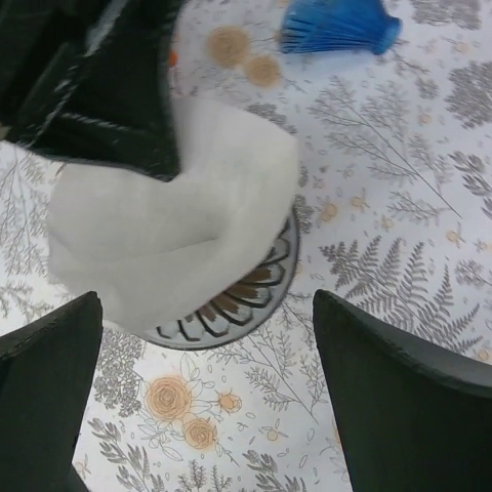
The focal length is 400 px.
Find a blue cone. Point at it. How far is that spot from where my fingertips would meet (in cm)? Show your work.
Where the fingertips would meet: at (205, 302), depth ≈ 14.9 cm
Blue cone: at (351, 15), depth ≈ 30.9 cm
Forward = object depth − fingertip depth = 30.9 − 14.9 = 16.0 cm
Right of the fingertips ≈ 11.1 cm
Down from the fingertips ≈ -20.1 cm
Straight-line distance = √(forward² + right² + down²) = √(16.0² + 11.1² + (-20.1)²) = 28.0 cm
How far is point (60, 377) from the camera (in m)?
0.11
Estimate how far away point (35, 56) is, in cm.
12.6
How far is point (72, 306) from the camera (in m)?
0.12
